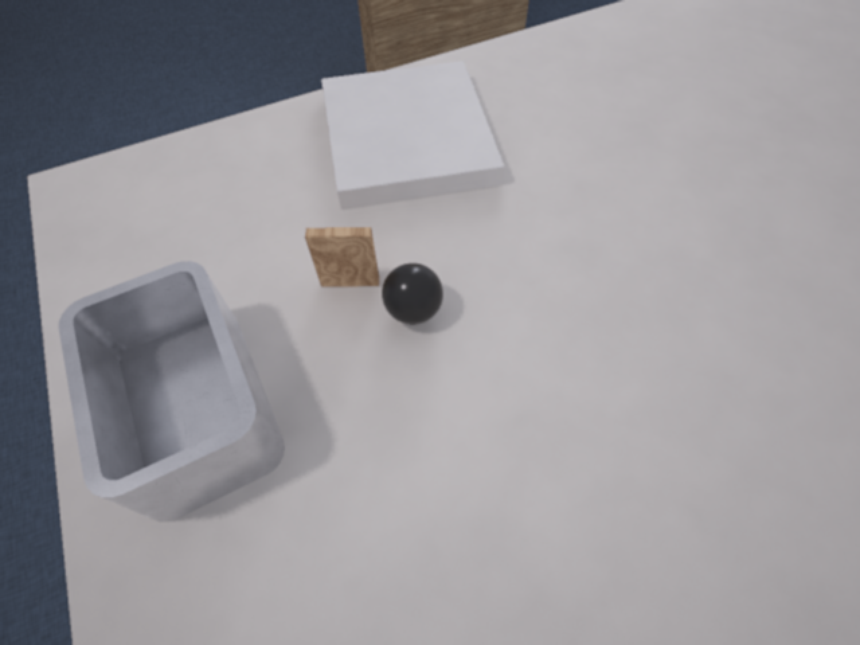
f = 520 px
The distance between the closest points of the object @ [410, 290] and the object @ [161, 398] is 9.5 cm.
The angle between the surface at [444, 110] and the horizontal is 0°.
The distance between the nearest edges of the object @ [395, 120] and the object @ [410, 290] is 8.9 cm.
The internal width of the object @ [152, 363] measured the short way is 7.1 cm.
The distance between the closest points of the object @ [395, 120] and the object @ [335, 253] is 7.0 cm.
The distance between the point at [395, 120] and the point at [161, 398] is 29.4 cm.
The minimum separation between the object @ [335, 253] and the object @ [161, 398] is 6.4 cm.
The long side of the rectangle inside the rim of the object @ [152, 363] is 11.5 cm.
